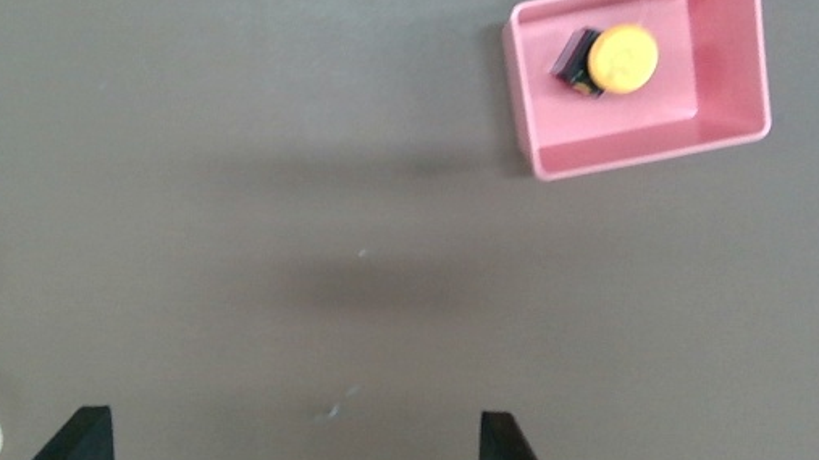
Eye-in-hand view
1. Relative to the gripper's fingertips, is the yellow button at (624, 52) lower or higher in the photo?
higher
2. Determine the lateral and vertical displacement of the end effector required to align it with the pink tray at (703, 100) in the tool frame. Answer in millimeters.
267 mm to the right, 97 mm up
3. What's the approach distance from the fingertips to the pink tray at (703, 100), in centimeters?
28.4 cm
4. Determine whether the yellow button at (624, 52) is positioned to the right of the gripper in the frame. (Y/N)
Y
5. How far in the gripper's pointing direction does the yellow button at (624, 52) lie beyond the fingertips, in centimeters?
21.2 cm
